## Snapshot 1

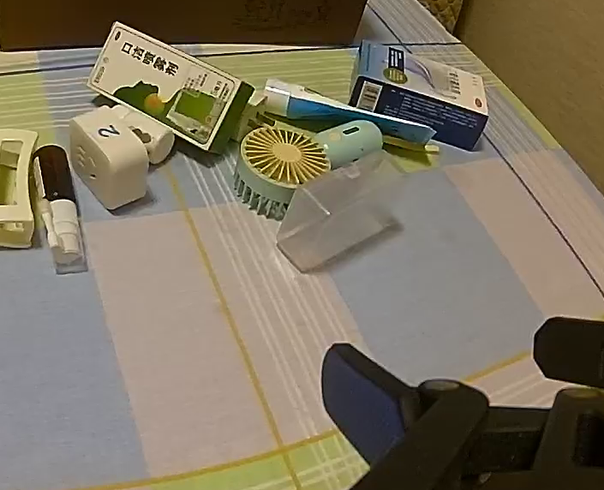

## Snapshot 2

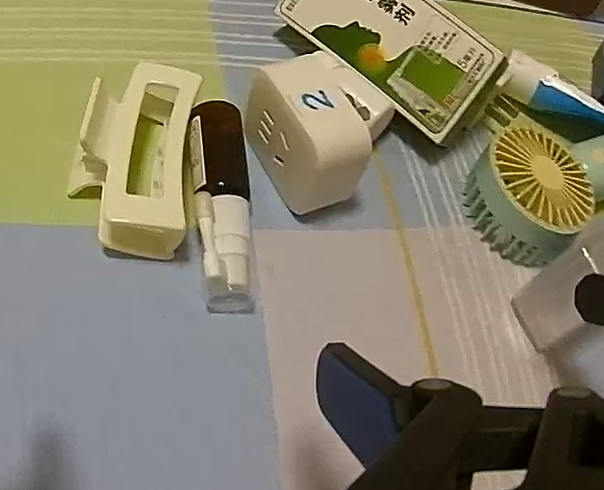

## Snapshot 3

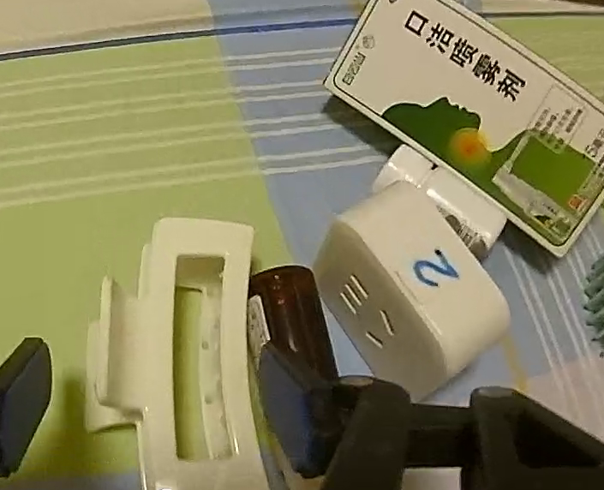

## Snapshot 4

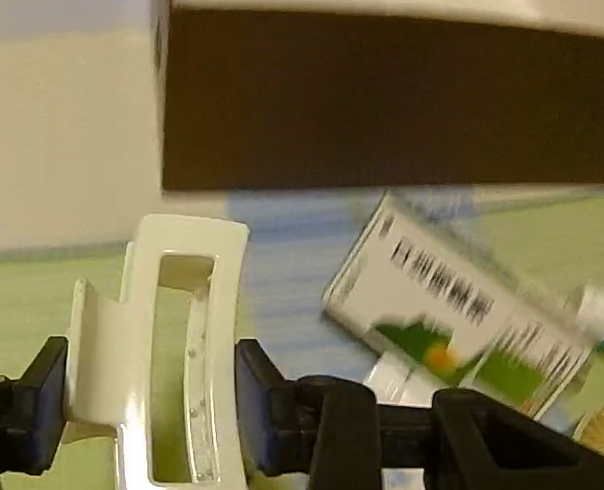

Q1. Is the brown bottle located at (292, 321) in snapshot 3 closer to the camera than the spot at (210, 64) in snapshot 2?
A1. Yes.

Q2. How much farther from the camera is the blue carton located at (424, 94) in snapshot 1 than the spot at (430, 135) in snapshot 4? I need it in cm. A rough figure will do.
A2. 19 centimetres.

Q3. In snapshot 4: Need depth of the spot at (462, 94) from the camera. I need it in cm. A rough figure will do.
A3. 31 centimetres.

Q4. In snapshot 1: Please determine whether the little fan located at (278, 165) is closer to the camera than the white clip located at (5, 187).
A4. No.

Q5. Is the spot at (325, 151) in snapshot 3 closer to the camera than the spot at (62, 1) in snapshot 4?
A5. Yes.

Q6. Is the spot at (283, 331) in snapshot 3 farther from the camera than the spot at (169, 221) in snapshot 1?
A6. No.

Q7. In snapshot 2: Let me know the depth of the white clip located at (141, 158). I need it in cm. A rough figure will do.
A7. 25 centimetres.

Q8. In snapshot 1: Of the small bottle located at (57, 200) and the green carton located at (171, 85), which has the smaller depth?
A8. The small bottle.

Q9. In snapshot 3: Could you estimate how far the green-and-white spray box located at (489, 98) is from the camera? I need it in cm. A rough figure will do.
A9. 22 centimetres.

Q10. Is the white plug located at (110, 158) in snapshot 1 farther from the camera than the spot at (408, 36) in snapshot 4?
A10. Yes.

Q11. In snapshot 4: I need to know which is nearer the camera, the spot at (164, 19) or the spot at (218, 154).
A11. The spot at (164, 19).

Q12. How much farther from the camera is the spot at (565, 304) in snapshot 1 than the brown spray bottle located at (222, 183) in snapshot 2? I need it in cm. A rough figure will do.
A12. 20 centimetres.

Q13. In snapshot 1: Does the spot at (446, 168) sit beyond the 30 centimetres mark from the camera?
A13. Yes.

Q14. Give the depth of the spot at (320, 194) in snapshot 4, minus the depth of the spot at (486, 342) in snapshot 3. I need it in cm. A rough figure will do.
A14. 17 centimetres.

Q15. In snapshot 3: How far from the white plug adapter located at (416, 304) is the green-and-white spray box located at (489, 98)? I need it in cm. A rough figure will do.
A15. 9 centimetres.

